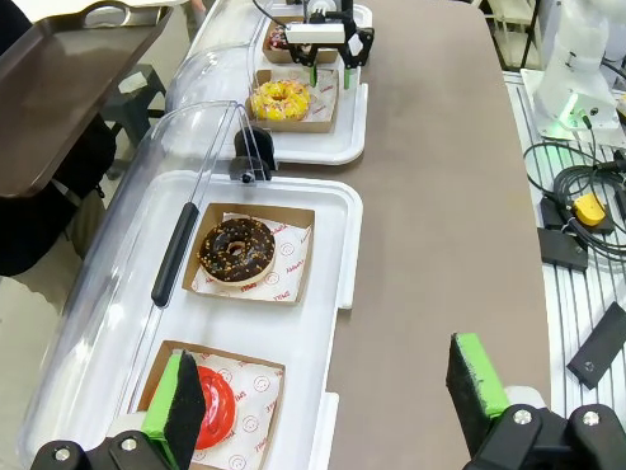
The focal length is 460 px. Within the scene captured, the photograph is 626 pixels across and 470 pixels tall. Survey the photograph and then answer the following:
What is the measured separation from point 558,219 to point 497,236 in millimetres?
253

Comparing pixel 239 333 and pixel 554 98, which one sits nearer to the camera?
pixel 239 333

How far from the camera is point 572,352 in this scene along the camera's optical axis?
0.634m

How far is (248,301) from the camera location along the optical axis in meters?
0.522

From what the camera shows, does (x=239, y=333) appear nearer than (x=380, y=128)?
Yes

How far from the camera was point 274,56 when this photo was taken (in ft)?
2.574

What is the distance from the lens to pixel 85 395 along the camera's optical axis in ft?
1.094

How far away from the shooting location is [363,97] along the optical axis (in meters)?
0.708

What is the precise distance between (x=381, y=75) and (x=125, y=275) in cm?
58.1

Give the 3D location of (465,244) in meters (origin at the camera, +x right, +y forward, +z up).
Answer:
(0.199, 0.580, -0.013)

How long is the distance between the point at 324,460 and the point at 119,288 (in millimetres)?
256

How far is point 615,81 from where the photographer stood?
1968mm

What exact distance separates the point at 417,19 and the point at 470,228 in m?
0.529

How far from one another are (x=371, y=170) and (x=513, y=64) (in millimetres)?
1698

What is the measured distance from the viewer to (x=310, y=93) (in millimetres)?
733

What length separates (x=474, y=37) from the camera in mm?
843

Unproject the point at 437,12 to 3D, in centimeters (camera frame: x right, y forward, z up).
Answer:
(27.8, 90.1, 48.2)

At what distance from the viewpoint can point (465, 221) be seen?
59.9 centimetres

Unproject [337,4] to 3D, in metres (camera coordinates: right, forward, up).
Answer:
(0.036, 0.558, 0.304)

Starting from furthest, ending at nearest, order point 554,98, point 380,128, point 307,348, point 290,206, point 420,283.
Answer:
point 554,98, point 380,128, point 290,206, point 420,283, point 307,348

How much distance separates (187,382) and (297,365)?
0.369 meters

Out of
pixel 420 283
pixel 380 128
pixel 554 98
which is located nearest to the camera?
pixel 420 283

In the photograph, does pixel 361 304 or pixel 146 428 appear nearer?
pixel 146 428
